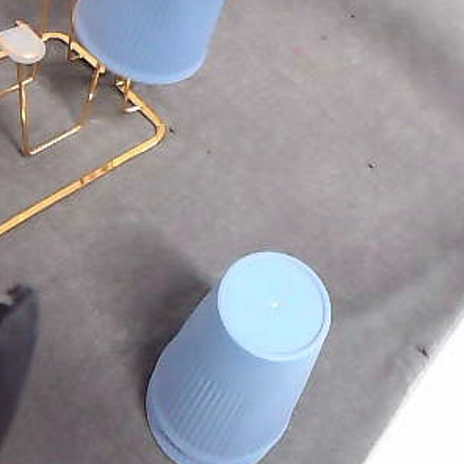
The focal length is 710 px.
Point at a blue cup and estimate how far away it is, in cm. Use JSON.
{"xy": [232, 373], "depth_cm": 33.8}
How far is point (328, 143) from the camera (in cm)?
60.1
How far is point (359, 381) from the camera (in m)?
0.469
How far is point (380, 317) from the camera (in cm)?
50.5
